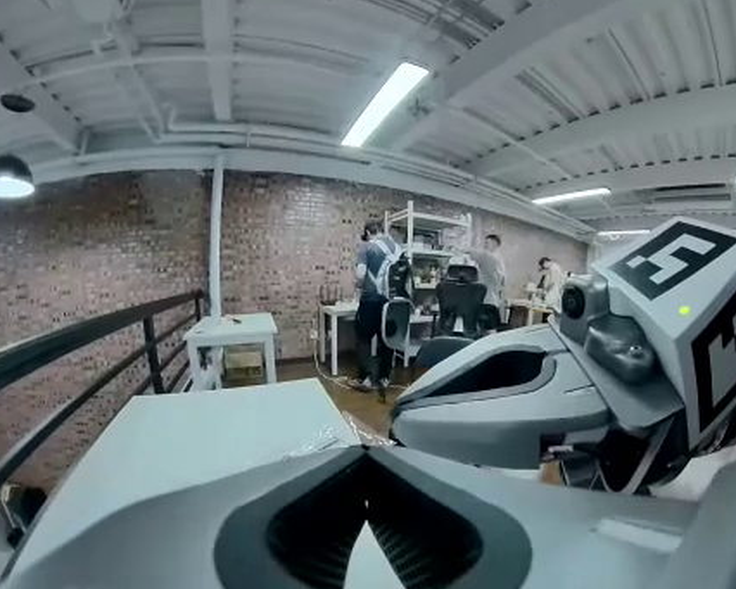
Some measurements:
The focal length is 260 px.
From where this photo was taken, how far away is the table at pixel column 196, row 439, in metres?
0.46 meters
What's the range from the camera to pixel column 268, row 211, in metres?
2.87 meters
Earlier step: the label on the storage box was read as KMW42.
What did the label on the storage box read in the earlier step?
The label read KMW42.
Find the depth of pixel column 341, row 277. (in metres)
3.25 meters
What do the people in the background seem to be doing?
They seem to be standing and working around the tables and shelves in a workshop.
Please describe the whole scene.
The photo shows an indoor workshop with a brick wall, a white ceiling with exposed beams and pipes, and bright ceiling lights. Several people are near shelves and tables in the background, one of them wearing a backpack. Grey and black gripper parts fill the foreground, with a black and white square marker on the right and a white tabletop on the left.
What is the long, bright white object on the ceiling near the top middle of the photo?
It is a ceiling light that is switched on.
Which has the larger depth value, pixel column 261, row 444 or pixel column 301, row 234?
pixel column 301, row 234
